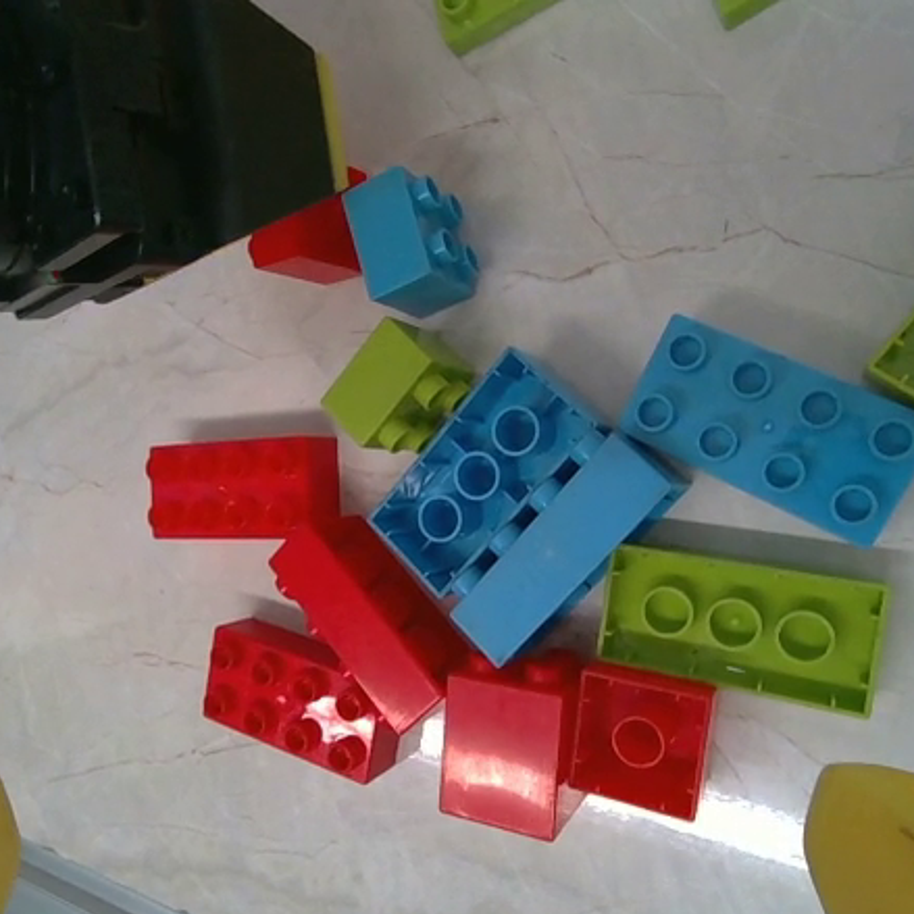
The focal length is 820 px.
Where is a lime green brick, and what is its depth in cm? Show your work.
Location: (763, 629)
Endpoints: (732, 686), (753, 564)
Size in pixels = √((753 - 732)² + (686 - 564)²) = 124 px
Physical size ≈ 3.0 cm
Depth = focal length · physical size / size in pixels = 820 · 3.0 / 124 = 19.8 cm
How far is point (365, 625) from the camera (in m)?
0.226
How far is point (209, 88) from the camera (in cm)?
17.3
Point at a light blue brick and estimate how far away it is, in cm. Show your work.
Location: (554, 550)
Endpoints: (470, 638), (645, 455)
Size in pixels = √((645 - 470)² + (638 - 455)²) = 253 px
Physical size ≈ 6.4 cm
Depth = focal length · physical size / size in pixels = 820 · 6.4 / 253 = 20.7 cm
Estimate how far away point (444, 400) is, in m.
0.226
